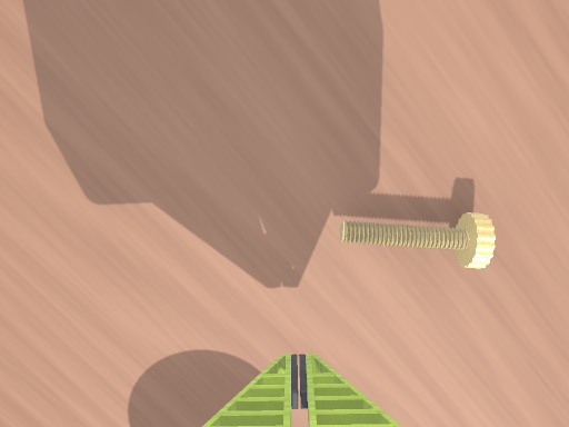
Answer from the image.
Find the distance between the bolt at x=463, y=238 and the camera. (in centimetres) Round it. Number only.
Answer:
15
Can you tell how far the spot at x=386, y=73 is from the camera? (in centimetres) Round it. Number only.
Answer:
15
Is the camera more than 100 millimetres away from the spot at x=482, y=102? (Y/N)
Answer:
Y.
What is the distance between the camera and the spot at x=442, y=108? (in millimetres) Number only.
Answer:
151
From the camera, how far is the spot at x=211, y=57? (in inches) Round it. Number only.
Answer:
6
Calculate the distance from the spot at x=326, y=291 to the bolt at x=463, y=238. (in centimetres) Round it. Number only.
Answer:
5
